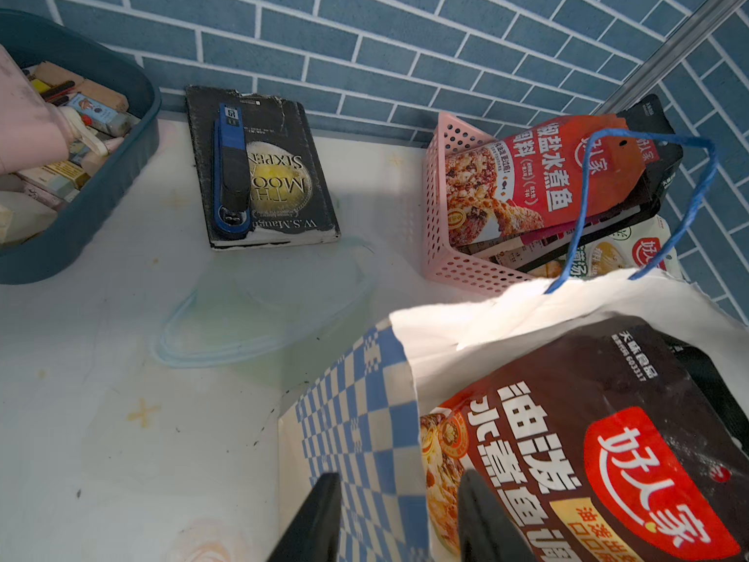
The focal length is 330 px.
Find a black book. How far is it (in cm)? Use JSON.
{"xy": [271, 179], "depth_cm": 40.9}
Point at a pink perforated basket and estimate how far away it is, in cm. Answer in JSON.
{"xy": [450, 267], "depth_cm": 45.4}
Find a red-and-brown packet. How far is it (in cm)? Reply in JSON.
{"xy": [515, 179], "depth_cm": 45.5}
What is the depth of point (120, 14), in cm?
33.6
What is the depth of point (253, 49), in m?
0.400
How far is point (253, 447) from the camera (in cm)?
31.2
